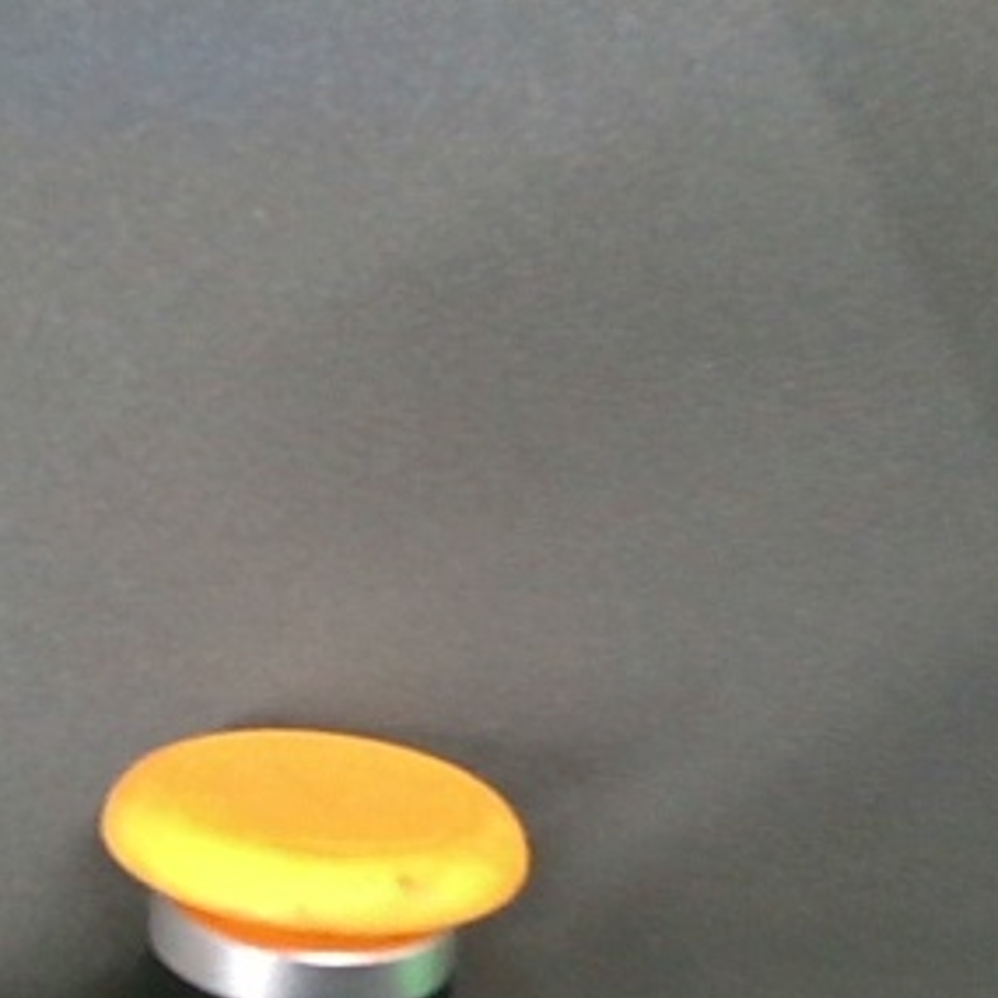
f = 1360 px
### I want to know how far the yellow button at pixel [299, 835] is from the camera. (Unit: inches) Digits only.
4.8

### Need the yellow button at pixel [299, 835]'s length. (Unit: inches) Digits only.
1.6

